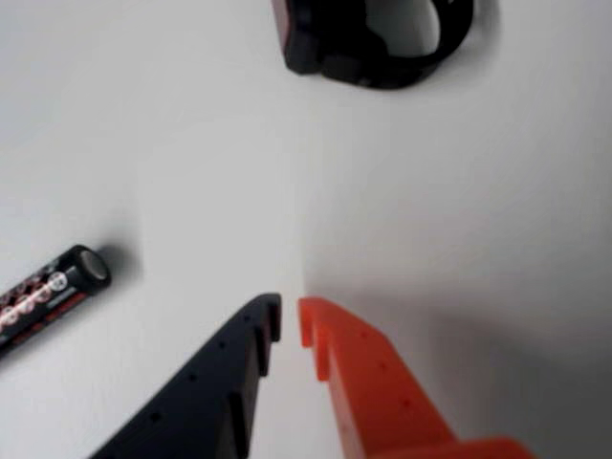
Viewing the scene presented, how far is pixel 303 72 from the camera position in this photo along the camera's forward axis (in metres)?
0.433

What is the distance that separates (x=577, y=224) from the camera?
41.9 centimetres

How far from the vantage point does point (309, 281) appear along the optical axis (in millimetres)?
425

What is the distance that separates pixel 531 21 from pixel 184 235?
0.213 m

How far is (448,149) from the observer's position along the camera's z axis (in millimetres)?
428

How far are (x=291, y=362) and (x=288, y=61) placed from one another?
0.155 meters

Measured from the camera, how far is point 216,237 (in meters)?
0.432

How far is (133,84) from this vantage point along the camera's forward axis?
17.64 inches

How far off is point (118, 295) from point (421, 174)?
0.170 metres

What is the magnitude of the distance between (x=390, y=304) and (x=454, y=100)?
11.2 centimetres

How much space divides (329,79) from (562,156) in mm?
126

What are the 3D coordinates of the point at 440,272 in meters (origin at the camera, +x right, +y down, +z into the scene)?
(0.067, 0.027, 0.420)

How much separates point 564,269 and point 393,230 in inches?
3.42

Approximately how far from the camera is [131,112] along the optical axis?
44.6 cm

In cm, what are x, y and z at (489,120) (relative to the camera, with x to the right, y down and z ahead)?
(9.4, -5.1, 42.9)

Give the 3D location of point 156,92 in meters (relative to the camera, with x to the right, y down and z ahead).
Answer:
(-0.081, -0.068, 0.446)

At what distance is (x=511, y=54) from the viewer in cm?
43.2

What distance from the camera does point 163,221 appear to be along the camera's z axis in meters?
0.436
